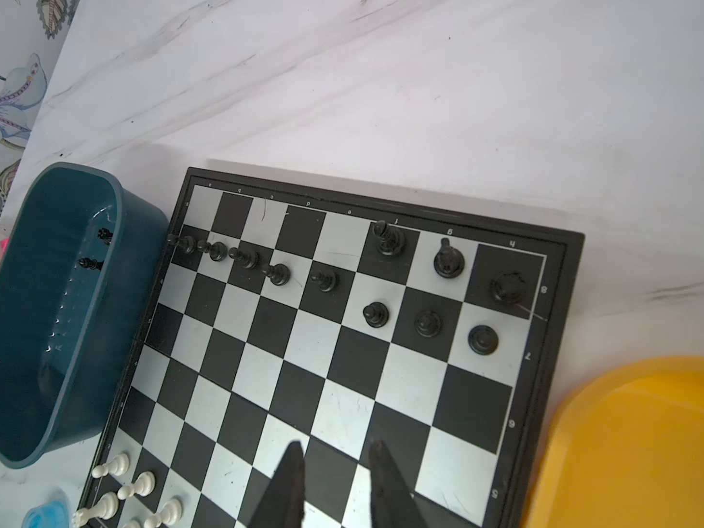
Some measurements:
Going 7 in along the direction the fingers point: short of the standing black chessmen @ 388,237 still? No.
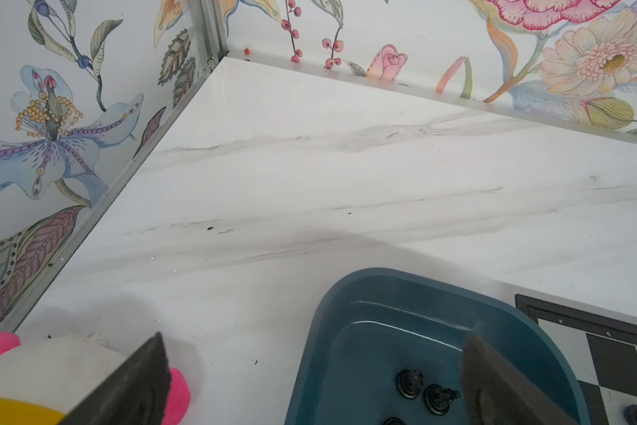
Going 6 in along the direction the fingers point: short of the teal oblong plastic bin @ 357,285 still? No.
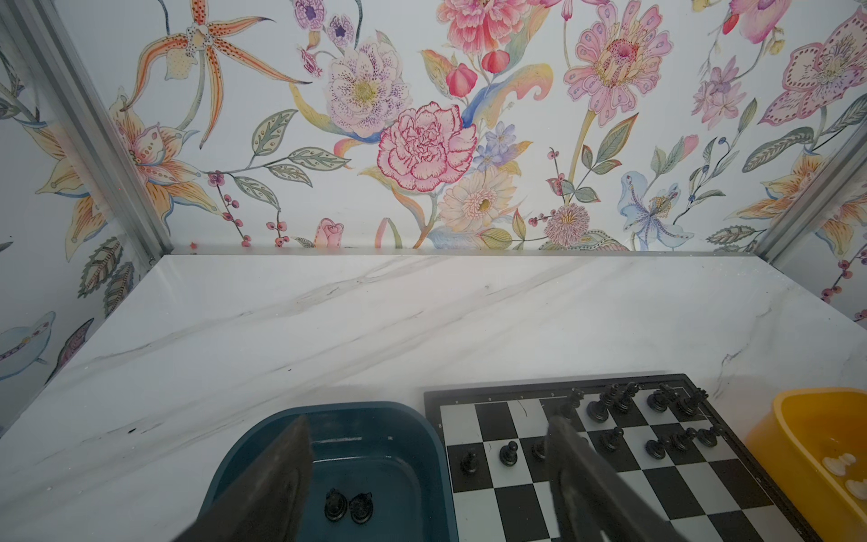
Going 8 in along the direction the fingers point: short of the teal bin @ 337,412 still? No.
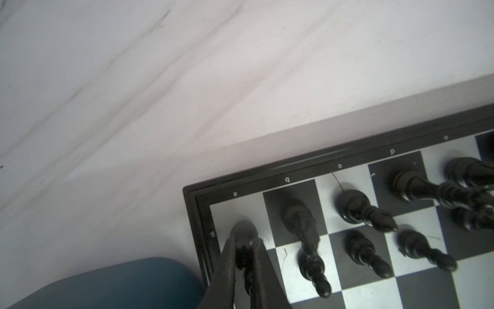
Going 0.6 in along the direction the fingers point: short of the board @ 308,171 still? Yes.
